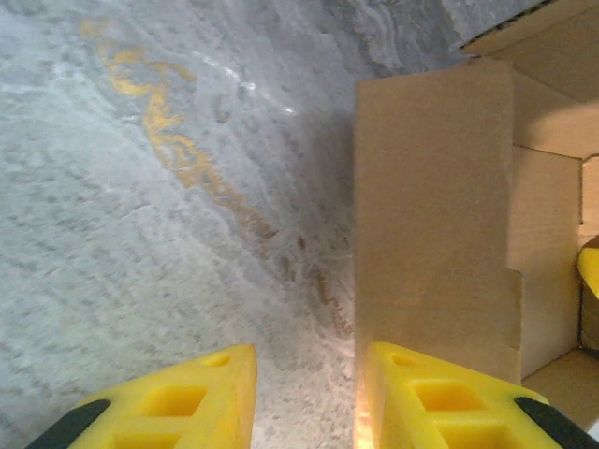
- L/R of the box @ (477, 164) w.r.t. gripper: right
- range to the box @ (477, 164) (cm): 8.7
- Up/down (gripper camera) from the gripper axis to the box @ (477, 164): up
